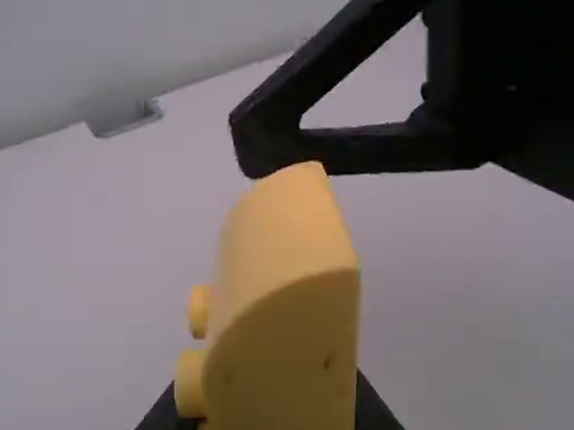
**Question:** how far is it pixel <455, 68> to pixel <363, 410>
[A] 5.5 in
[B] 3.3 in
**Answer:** B

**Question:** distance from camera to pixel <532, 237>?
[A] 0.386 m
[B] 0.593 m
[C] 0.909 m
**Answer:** A

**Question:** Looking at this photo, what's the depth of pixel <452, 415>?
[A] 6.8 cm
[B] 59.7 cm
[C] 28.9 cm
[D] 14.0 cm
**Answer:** C

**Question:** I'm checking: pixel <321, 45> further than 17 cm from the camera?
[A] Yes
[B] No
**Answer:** B

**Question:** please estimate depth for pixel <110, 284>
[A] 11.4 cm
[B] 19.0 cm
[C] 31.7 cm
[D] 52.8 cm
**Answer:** C

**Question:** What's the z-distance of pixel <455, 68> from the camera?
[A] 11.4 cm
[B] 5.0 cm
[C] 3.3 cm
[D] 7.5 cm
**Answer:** A

